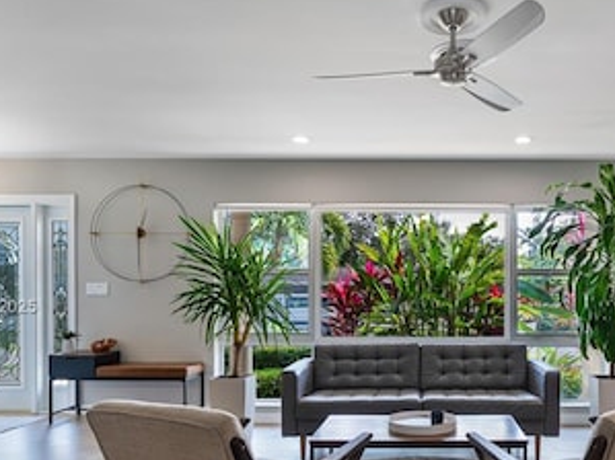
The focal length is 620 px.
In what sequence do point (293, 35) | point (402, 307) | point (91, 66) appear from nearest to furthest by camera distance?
point (293, 35) < point (91, 66) < point (402, 307)

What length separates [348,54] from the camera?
11.0ft

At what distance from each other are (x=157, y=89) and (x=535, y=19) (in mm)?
2629

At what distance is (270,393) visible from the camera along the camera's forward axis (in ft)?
19.7

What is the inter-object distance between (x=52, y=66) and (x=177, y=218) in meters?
2.42

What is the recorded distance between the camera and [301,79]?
3811 millimetres

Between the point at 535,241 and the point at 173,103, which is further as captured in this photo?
the point at 535,241

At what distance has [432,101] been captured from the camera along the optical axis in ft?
13.2

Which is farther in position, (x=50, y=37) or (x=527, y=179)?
(x=527, y=179)

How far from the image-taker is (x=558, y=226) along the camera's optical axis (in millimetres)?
5598

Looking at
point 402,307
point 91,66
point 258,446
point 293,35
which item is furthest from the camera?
point 402,307

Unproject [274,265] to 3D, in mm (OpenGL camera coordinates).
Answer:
(-274, -363, -6074)

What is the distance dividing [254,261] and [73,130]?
166 centimetres

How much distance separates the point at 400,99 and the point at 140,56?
4.89 feet

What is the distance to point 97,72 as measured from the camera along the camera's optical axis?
13.0 ft

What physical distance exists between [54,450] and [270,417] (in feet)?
5.86

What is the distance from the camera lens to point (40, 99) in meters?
4.58

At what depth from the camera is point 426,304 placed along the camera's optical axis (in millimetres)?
5690

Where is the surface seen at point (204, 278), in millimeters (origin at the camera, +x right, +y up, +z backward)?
(-910, -479, -6079)

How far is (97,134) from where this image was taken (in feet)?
17.9

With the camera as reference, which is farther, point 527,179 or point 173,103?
point 527,179

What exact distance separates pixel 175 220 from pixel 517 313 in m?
3.33

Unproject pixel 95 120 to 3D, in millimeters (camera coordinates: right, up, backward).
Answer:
(-1462, 755, -5010)
